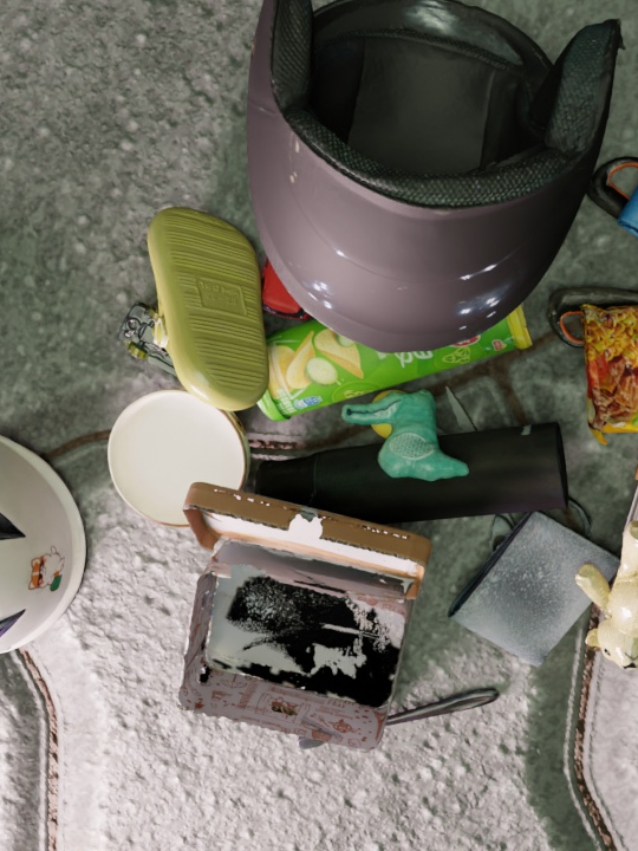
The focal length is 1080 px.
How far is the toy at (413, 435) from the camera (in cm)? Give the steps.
Edge pixels: (343, 407), (468, 474)
True span across the line of sight ~ 10.7 cm
Span in the image = sqrt((468 - 343)**2 + (474 - 407)**2) = 142 px
Distance from the camera = focal length * true span / span in the image = 1080 * 10.7 / 142 = 81.4 cm
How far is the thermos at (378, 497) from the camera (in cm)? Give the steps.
Edge pixels: (251, 490), (565, 460)
True span across the line of sight ~ 24.8 cm
Span in the image = sqrt((565 - 251)**2 + (490 - 460)**2) = 315 px
Distance from the camera = focal length * true span / span in the image = 1080 * 24.8 / 315 = 85.0 cm
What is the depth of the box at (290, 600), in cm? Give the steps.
Edge pixels: (184, 501), (428, 561)
True span across the line of sight ~ 19.9 cm
Span in the image = sqrt((428 - 184)**2 + (561 - 501)**2) = 251 px
Distance from the camera = focal length * true span / span in the image = 1080 * 19.9 / 251 = 85.6 cm
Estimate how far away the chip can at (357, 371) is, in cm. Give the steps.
Edge pixels: (256, 404), (527, 324)
True span across the line of sight ~ 22.0 cm
Span in the image = sqrt((527 - 256)**2 + (404 - 324)**2) = 283 px
Distance from the camera = focal length * true span / span in the image = 1080 * 22.0 / 283 = 84.0 cm
